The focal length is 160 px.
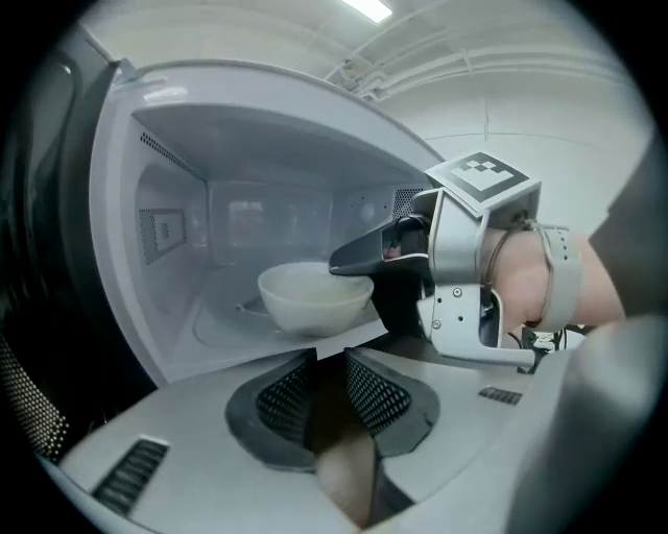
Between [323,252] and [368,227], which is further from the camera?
[323,252]

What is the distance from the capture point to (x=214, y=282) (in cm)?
22.2

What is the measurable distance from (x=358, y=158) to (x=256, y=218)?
26.4 cm

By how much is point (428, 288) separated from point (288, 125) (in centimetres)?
15.9

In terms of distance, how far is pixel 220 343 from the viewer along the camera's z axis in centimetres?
11.4

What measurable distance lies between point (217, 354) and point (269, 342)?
46 millimetres

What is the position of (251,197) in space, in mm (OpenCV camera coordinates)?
(-174, -145, 297)

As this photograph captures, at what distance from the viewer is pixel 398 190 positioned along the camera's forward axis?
21.2 centimetres

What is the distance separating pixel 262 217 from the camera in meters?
0.33

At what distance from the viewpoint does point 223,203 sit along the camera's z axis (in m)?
0.27

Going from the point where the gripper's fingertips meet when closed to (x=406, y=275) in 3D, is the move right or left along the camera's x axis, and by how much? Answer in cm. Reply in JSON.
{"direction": "right", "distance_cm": 5.2}

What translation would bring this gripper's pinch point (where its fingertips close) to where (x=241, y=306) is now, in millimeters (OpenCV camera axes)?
(-120, -4, 64)

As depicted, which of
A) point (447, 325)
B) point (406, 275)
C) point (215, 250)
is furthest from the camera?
point (215, 250)

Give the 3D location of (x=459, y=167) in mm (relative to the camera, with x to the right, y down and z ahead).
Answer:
(91, -72, 86)

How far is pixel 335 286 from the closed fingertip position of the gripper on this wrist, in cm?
5.4

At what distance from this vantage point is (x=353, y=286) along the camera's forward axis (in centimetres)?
14.8

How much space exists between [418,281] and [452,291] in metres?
0.04

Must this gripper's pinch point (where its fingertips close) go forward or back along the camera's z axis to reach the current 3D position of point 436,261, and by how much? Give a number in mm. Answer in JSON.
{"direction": "back", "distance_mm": 29}

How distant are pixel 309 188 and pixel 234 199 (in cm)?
16.6

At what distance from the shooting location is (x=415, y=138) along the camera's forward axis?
12.1 cm

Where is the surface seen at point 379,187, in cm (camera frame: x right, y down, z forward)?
(7.6, -13.1, 24.2)

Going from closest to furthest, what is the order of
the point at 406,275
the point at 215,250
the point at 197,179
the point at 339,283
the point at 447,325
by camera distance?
the point at 447,325, the point at 406,275, the point at 339,283, the point at 197,179, the point at 215,250

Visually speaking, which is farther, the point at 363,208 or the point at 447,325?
the point at 363,208

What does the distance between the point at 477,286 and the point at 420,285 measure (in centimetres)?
5.1

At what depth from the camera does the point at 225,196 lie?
270 millimetres

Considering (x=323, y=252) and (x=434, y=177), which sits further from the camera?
(x=323, y=252)

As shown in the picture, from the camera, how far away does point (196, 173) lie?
17.2 centimetres
